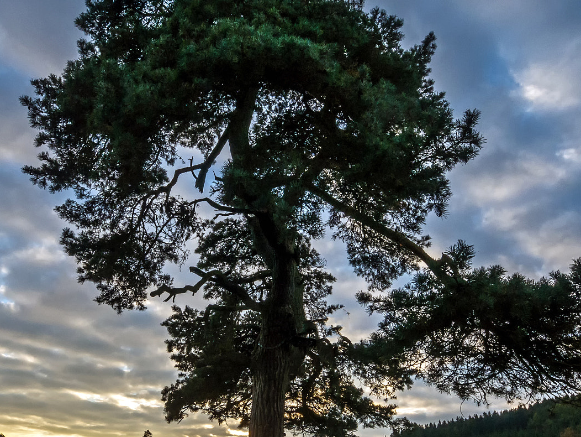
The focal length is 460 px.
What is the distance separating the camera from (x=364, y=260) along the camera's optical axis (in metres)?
12.9

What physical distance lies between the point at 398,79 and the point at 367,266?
500 centimetres

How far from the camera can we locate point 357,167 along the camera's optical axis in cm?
838

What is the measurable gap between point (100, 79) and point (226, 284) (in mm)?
5571

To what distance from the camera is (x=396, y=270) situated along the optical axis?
42.3 feet

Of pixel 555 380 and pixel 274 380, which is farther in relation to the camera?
pixel 274 380

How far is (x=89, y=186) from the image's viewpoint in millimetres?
10989

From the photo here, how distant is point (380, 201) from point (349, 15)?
436 cm

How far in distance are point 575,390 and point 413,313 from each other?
12.0 ft

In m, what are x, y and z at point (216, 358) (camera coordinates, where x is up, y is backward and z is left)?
(-4.62, -15.27, 2.48)

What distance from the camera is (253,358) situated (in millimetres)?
12143

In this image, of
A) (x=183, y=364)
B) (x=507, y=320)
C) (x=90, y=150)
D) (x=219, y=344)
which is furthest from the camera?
(x=183, y=364)

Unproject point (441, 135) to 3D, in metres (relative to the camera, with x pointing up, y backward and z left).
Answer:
(1.64, -9.28, -2.99)

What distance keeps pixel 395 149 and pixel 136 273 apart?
7.56 meters

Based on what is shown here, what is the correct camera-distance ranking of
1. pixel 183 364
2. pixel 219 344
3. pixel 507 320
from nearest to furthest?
pixel 507 320, pixel 219 344, pixel 183 364

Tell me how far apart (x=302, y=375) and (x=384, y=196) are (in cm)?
751

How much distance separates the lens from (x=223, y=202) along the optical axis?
8912 millimetres

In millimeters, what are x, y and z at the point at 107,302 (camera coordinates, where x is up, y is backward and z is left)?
(-2220, -12093, 4844)

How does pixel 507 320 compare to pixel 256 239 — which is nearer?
pixel 507 320

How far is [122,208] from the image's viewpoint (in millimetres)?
11329

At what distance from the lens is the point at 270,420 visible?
10.6 m

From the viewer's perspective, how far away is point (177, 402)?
1691cm

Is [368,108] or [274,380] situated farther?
[274,380]
